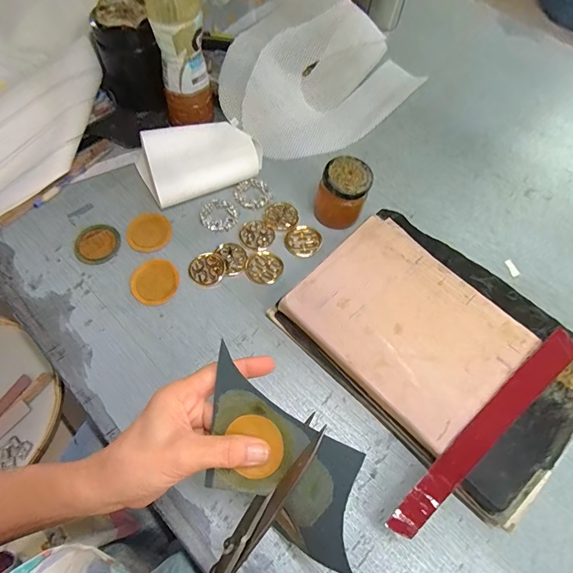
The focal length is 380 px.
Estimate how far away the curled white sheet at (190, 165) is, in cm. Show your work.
Edge pixels: (141, 175), (251, 137)
Actual size: about 16.2 cm
Size in pixels = sqrt((251 - 141)^2 + (175 - 137)^2) = 116 px
Depth = focal length * actual size / size in pixels = 380 * 16.2 / 116 = 53.1 cm
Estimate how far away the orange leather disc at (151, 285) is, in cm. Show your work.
Edge pixels: (129, 282), (180, 282)
Actual size: about 6.2 cm
Size in pixels = 180 - 129 = 51 px
Depth = focal length * actual size / size in pixels = 380 * 6.2 / 51 = 46.2 cm
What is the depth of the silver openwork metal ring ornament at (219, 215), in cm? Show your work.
Edge pixels: (199, 215), (238, 215)
Actual size: about 5.2 cm
Size in pixels = 238 - 199 = 39 px
Depth = focal length * actual size / size in pixels = 380 * 5.2 / 39 = 50.7 cm
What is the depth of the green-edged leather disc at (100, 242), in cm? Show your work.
Edge pixels: (74, 244), (120, 244)
Actual size: about 6.0 cm
Size in pixels = 120 - 74 = 46 px
Depth = focal length * actual size / size in pixels = 380 * 6.0 / 46 = 49.6 cm
